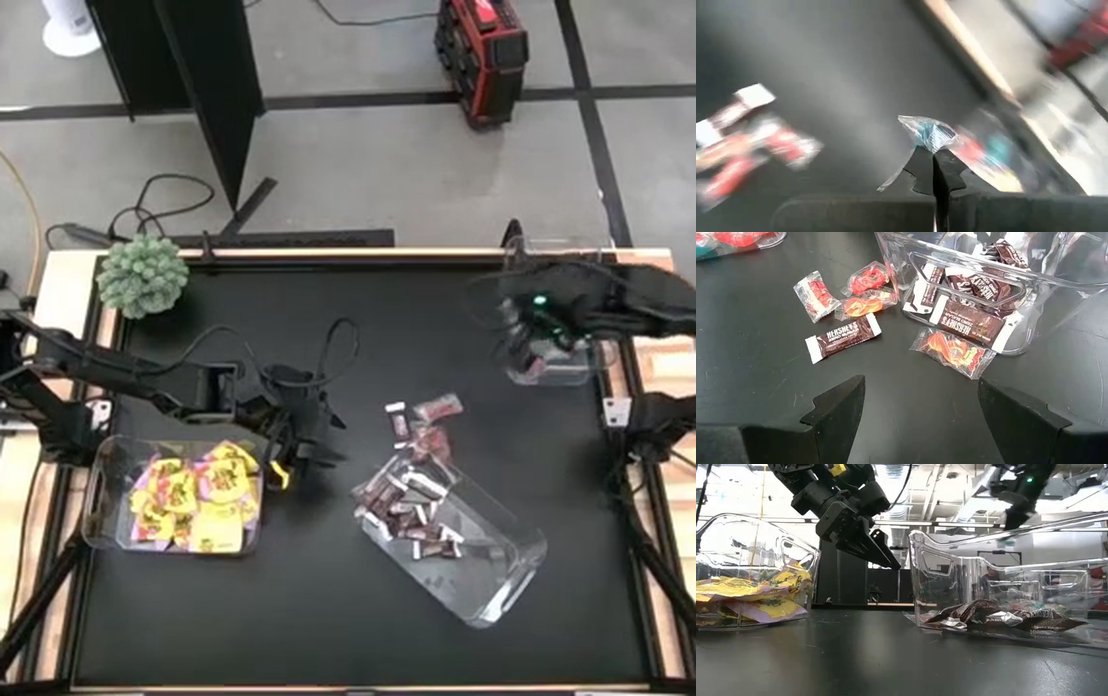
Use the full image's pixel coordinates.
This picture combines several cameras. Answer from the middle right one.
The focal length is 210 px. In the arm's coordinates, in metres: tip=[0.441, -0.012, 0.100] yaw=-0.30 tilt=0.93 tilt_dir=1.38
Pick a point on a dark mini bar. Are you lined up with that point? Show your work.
Dark mini bar: pixel (843, 337)
Where the gripper would land if lowered straight down: (930, 425)
Offset right in the picture ≈ -0.084 m
Offset up in the picture ≈ 0.087 m
Picture right, in the arm's axes = (cos(yaw), sin(yaw)) = (cos(-0.30), sin(-0.30)) = (0.955, -0.296)
Picture up, in the arm's axes = (-sin(yaw), cos(yaw)) = (0.296, 0.955)
Move = offset right · picture right + offset up · picture up = -0.084 · (0.955, -0.296) + 0.087 · (0.296, 0.955) = (-0.054, 0.108) m
Target = tip + move = (0.441, -0.012) + (-0.054, 0.108) = (0.387, 0.096) m
Length of the move = √((-0.054)² + 0.108²) = 0.121 m
Lined up (within 0.02 m)? 0.121 ≥ 0.02, so no
